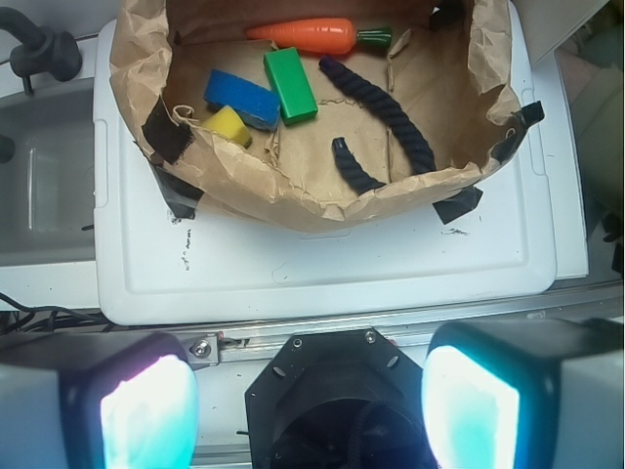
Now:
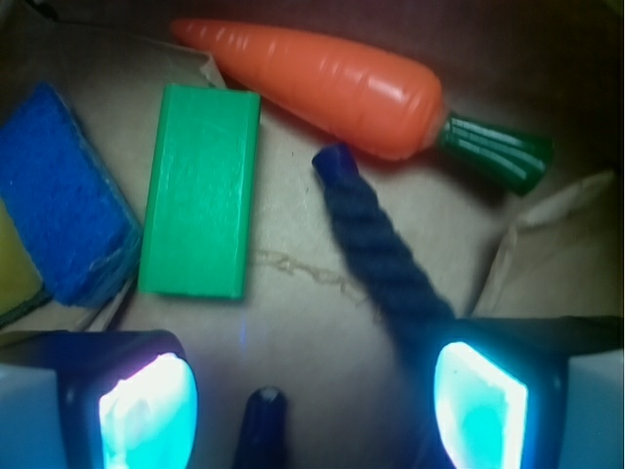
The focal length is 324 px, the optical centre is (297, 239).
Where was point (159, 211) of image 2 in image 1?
[283, 93]
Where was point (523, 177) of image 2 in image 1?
[386, 41]
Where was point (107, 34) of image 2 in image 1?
[214, 45]
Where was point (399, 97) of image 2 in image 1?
[341, 31]
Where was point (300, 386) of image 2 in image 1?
[345, 136]
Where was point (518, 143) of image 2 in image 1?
[380, 31]
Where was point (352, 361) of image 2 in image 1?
[358, 122]
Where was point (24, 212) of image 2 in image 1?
[245, 105]
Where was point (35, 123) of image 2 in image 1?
[226, 81]
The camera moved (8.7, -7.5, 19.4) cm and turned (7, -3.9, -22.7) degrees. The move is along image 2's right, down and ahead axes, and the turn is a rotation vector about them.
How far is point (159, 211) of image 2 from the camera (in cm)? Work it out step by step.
In image 1: (283, 93)
Lens distortion: small
Without the rotation = (283, 93) rotated by (-7, 3.9, 22.7) degrees = (352, 147)
Parallax in x = 352 − 159 = 193 px
Pixels from centre = 352 − 297 = 55 px
Depth = (focal length × move right − pixels from centre × move ahead) ÷ parallax = (324 × 8.7 − 55 × 19.4) ÷ 193 = (2818.8 − 1067) ÷ 193 = 1751.8 ÷ 193 = 9.1 cm
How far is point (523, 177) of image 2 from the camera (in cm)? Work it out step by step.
In image 1: (386, 41)
Lens distortion: too large to triangulate
Depth ≈ 8.3 cm
